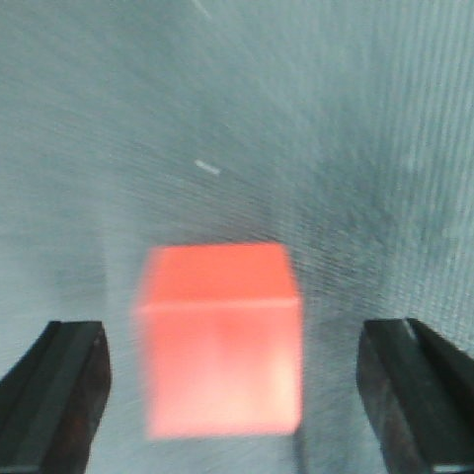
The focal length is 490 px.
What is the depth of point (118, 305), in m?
0.151
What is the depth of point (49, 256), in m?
0.146
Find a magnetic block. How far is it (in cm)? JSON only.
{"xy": [220, 313], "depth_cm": 11.0}
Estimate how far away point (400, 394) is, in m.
0.088
